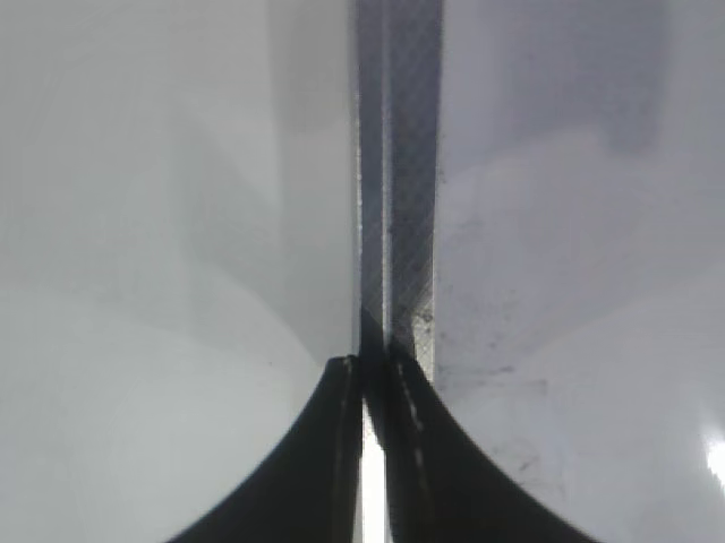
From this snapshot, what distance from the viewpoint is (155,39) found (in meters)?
0.110

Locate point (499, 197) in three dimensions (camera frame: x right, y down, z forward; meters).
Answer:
(0.029, -0.012, 0.117)

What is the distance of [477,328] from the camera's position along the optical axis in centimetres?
12.5

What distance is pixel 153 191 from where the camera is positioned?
118 mm

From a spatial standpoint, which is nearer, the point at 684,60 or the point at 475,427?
the point at 684,60

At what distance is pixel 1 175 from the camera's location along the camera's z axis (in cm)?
11.5

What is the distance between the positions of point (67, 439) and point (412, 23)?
0.121 metres

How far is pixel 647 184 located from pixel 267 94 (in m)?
0.081

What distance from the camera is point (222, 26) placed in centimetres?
11.0

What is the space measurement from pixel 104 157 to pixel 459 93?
0.241 feet

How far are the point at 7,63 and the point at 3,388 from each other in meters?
0.072

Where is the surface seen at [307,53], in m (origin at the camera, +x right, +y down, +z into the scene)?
(-0.011, -0.040, 0.112)

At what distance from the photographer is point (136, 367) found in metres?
0.129

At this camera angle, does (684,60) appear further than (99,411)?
No

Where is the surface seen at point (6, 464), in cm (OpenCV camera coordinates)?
(-8.5, 5.0, 13.4)

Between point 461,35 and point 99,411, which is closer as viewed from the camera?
point 461,35

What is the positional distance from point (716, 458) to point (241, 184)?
133 mm

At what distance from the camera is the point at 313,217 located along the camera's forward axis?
0.400 feet

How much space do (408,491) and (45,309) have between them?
93mm

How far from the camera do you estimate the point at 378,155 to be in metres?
0.110

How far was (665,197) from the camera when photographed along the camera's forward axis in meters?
0.119
